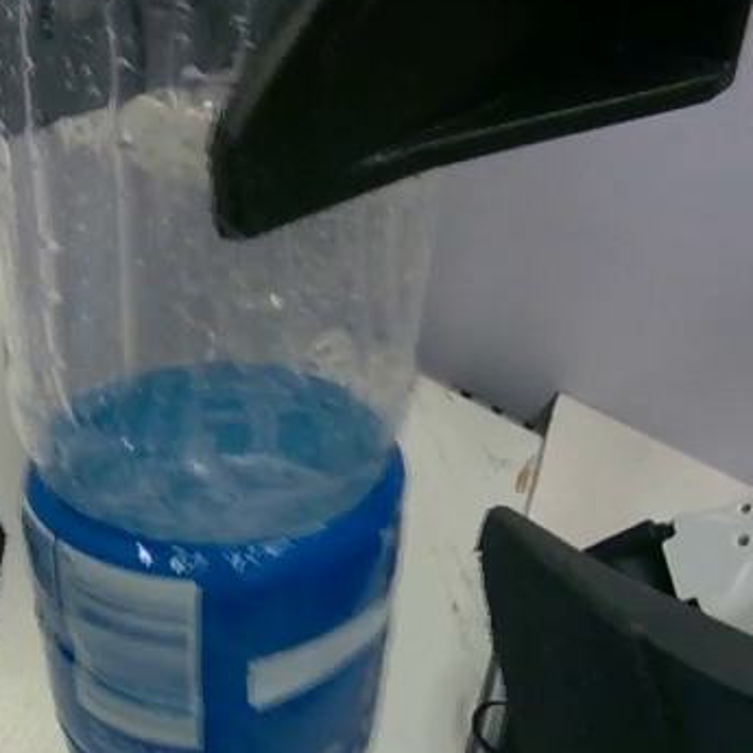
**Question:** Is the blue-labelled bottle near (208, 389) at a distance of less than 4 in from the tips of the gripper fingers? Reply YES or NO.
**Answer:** YES

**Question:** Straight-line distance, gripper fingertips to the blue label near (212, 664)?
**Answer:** Something like 2.8 cm.

